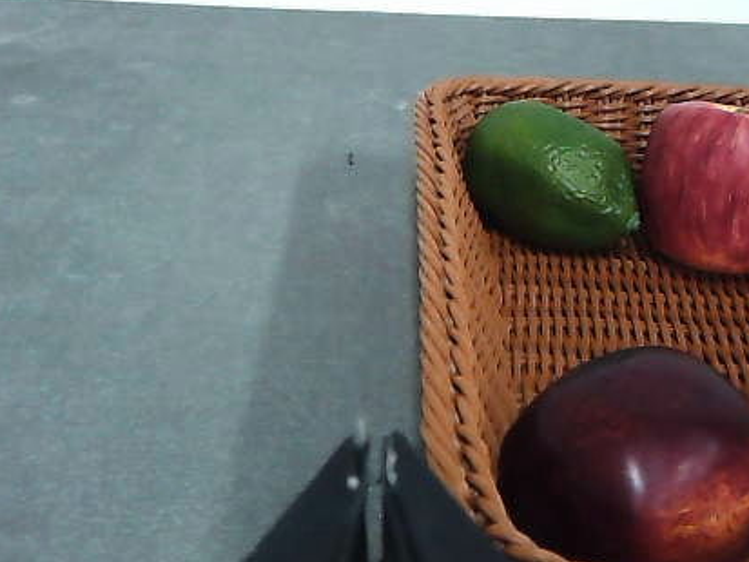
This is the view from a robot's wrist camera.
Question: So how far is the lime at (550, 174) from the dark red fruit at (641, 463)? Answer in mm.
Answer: Roughly 172 mm.

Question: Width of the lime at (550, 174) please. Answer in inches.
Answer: Roughly 2.3 in.

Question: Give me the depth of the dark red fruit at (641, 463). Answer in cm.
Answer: Roughly 19.4 cm.

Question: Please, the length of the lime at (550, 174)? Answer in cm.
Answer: Roughly 8.1 cm.

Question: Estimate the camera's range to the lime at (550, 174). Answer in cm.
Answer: Roughly 34.4 cm.

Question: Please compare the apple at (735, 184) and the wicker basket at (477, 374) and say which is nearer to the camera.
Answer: The wicker basket.

